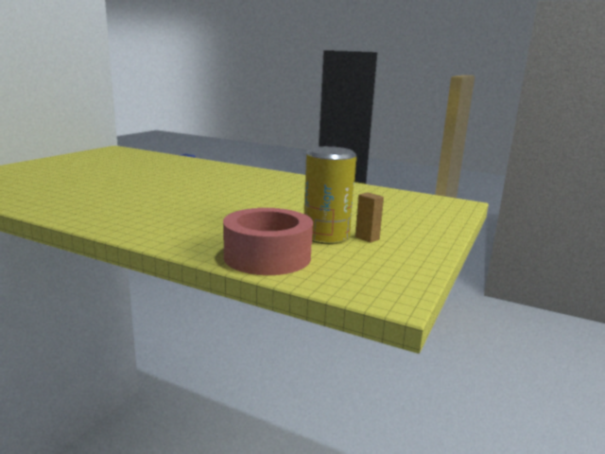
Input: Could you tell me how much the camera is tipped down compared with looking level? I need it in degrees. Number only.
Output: 19
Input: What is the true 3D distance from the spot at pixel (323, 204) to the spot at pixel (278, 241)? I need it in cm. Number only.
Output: 11.5
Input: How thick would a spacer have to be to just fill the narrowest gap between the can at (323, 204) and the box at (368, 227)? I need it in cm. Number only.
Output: 0.8
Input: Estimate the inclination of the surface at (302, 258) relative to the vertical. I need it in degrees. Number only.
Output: 0
